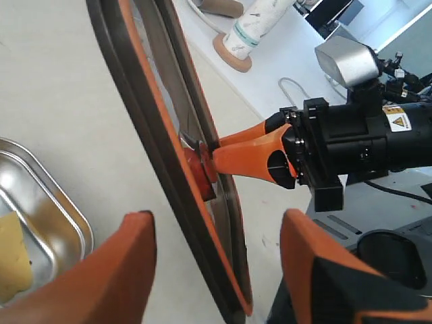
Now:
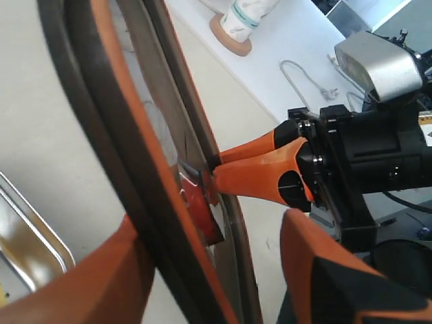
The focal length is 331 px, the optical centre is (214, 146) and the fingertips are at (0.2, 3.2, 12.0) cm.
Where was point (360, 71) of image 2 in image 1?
[332, 65]
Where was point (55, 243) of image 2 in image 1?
[76, 217]
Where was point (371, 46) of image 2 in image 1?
[341, 45]
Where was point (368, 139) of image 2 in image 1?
[341, 123]
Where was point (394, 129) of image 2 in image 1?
[363, 116]
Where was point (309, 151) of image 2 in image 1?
[293, 134]
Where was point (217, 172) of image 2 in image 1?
[216, 153]
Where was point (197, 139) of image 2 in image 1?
[198, 120]
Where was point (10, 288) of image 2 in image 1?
[32, 257]
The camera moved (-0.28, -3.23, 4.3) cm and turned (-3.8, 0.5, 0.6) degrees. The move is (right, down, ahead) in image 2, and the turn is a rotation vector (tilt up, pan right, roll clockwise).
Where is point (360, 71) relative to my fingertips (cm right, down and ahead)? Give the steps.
Match in image 1: (332, 65)
Lens distortion: small
Without the rotation = (332, 65) rotated by (3.8, -0.5, -0.6) degrees = (330, 40)
Parallax in y = 40 - 71 = -31 px
Pixels from centre = 40 - 146 = -106 px
Depth = (focal length * move down - pixels from centre * move ahead) / parallax = (331 * (-3.23) - (-106) * 4.3) / (-31) = (-1069.13 - (-455.8)) / (-31) = -613.33 / (-31) = 19.8 cm
Right of the camera = (x - centre x) * depth / focal length = (360 - 214) * 19.8 / 331 = 8.7 cm
Down from the camera = (y - centre y) * depth / focal length = (71 - 146) * 19.8 / 331 = -4.5 cm
Offset = (right, down, depth) - fingertips = (8.7, -4.5, 19.8) - (0.2, 3.2, 12.0) = (8.5, -7.7, 7.8) cm
Is that point where the fingertips would close? no
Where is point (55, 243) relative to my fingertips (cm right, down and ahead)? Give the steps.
Match in image 1: (76, 217)
Lens distortion: small
Without the rotation = (76, 217) rotated by (3.8, -0.5, -0.6) degrees = (75, 196)
Parallax in y = 196 - 243 = -47 px
Pixels from centre = 196 - 146 = 50 px
Depth = (focal length * move down - pixels from centre * move ahead) / parallax = (331 * (-3.23) - 50 * 4.3) / (-47) = (-1069.13 - 215) / (-47) = -1284.13 / (-47) = 27.3 cm
Right of the camera ≈ -12.9 cm
Down from the camera ≈ 7.8 cm
Offset = (right, down, depth) - fingertips = (-12.9, 7.8, 27.3) - (0.2, 3.2, 12.0) = (-13.1, 4.6, 15.3) cm
Is that point where the fingertips would close? no
